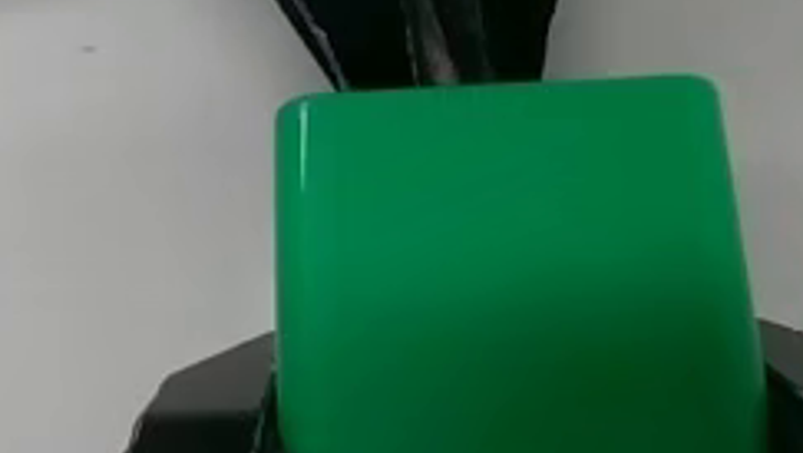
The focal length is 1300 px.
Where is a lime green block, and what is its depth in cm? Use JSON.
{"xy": [520, 375], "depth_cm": 7.3}
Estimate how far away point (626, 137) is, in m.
0.078
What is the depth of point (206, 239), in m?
0.105
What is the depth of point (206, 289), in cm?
10.4
